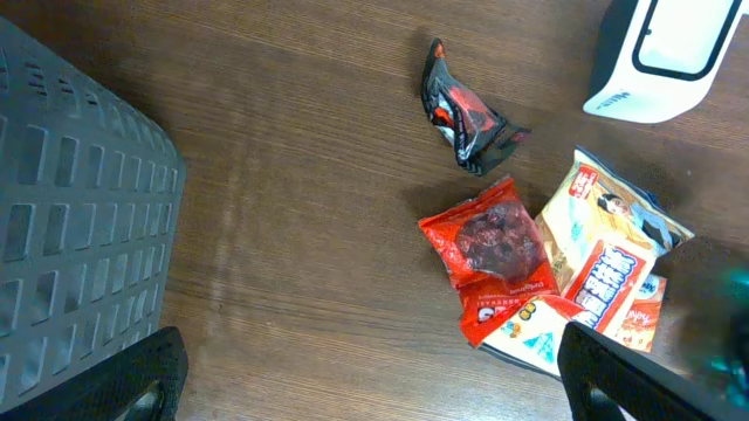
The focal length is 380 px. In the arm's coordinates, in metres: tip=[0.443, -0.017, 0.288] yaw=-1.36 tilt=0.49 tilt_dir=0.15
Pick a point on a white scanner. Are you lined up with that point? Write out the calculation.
White scanner: pixel (672, 53)
Spot straight below the gripper: (364, 252)
Error right in the image ≈ 0.270 m
Error up in the image ≈ 0.183 m
Image right, in the arm's axes = (cos(yaw), sin(yaw)) = (cos(-1.36), sin(-1.36)) = (0.209, -0.978)
Image up, in the arm's axes = (-sin(yaw), cos(yaw)) = (0.978, 0.209)
Move = error right × image right + error up × image up = 0.270 × (0.209, -0.978) + 0.183 × (0.978, 0.209) = (0.235, -0.226) m
Target = tip + move = (0.443, -0.017) + (0.235, -0.226) = (0.678, -0.243) m
Distance to move = √(0.235² + (-0.226)²) = 0.326 m
Lined up (within 0.02 m)? 0.326 ≥ 0.02, so no
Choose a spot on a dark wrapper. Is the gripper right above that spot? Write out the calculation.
Dark wrapper: pixel (461, 105)
Spot straight below the gripper: (364, 252)
Error right in the image ≈ 0.092 m
Error up in the image ≈ 0.144 m
Image right, in the arm's axes = (cos(yaw), sin(yaw)) = (cos(-1.36), sin(-1.36)) = (0.209, -0.978)
Image up, in the arm's axes = (-sin(yaw), cos(yaw)) = (0.978, 0.209)
Move = error right × image right + error up × image up = 0.092 × (0.209, -0.978) + 0.144 × (0.978, 0.209) = (0.160, -0.060) m
Target = tip + move = (0.443, -0.017) + (0.160, -0.060) = (0.603, -0.077) m
Distance to move = √(0.160² + (-0.060)²) = 0.171 m
Lined up (within 0.02 m)? 0.171 ≥ 0.02, so no
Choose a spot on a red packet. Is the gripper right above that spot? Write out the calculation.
Red packet: pixel (492, 253)
Spot straight below the gripper: (364, 252)
Error right in the image ≈ 0.121 m
Error up in the image ≈ 0.003 m
Image right, in the arm's axes = (cos(yaw), sin(yaw)) = (cos(-1.36), sin(-1.36)) = (0.209, -0.978)
Image up, in the arm's axes = (-sin(yaw), cos(yaw)) = (0.978, 0.209)
Move = error right × image right + error up × image up = 0.121 × (0.209, -0.978) + 0.003 × (0.978, 0.209) = (0.028, -0.118) m
Target = tip + move = (0.443, -0.017) + (0.028, -0.118) = (0.471, -0.135) m
Distance to move = √(0.028² + (-0.118)²) = 0.121 m
Lined up (within 0.02 m)? 0.121 ≥ 0.02, so no
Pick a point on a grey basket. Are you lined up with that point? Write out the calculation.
Grey basket: pixel (70, 211)
Spot straight below the gripper: (364, 252)
Error right in the image ≈ -0.162 m
Error up in the image ≈ 0.035 m
Image right, in the arm's axes = (cos(yaw), sin(yaw)) = (cos(-1.36), sin(-1.36)) = (0.209, -0.978)
Image up, in the arm's axes = (-sin(yaw), cos(yaw)) = (0.978, 0.209)
Move = error right × image right + error up × image up = -0.162 × (0.209, -0.978) + 0.035 × (0.978, 0.209) = (0.000, 0.166) m
Target = tip + move = (0.443, -0.017) + (0.000, 0.166) = (0.443, 0.149) m
Distance to move = √(0.000² + 0.166²) = 0.166 m
Lined up (within 0.02 m)? 0.166 ≥ 0.02, so no
